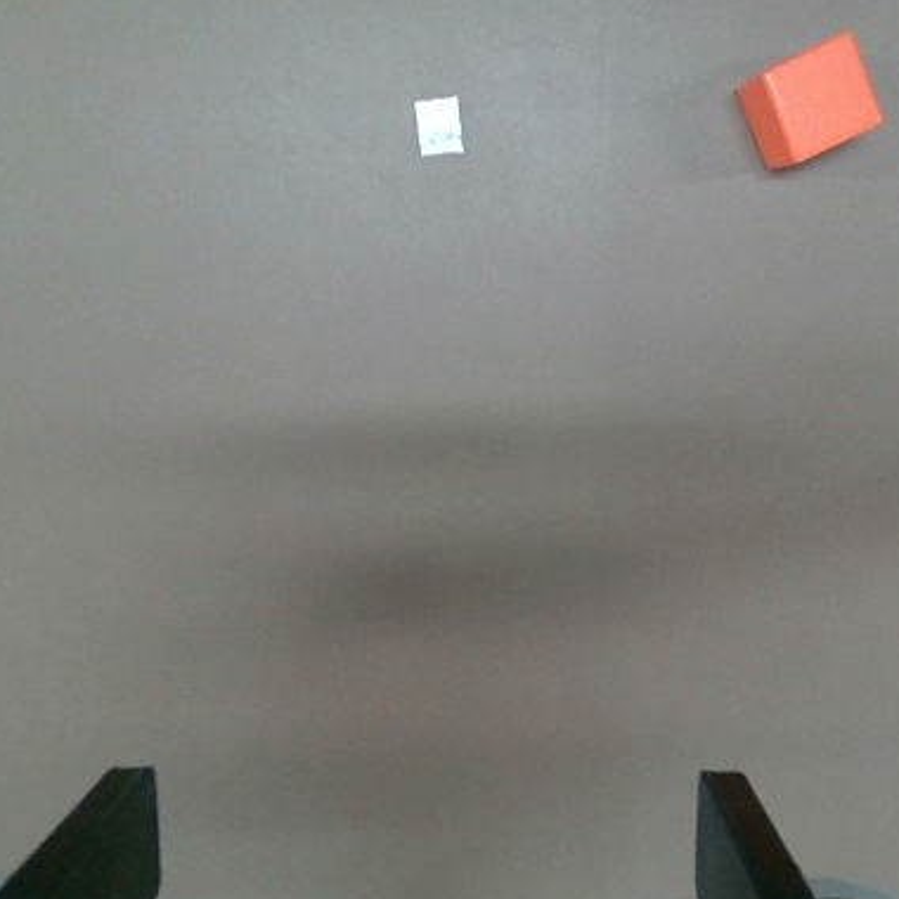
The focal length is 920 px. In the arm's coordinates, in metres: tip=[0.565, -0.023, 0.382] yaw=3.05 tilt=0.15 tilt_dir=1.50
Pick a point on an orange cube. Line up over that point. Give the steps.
Orange cube: at (812, 98)
Spot straight below the gripper: (467, 394)
Error right in the image ≈ 0.186 m
Error up in the image ≈ 0.162 m
Image right, in the arm's axes = (cos(yaw), sin(yaw)) = (cos(3.05), sin(3.05)) = (-0.996, 0.091)
Image up, in the arm's axes = (-sin(yaw), cos(yaw)) = (-0.091, -0.996)
Move = error right × image right + error up × image up = 0.186 × (-0.996, 0.091) + 0.162 × (-0.091, -0.996) = (-0.200, -0.144) m
New position = tip + move = (0.565, -0.023) + (-0.200, -0.144) = (0.365, -0.167) m
Length of the move = √((-0.200)² + (-0.144)²) = 0.246 m
Lined up before the move (within 0.02 m)? 0.246 ≥ 0.02, so no
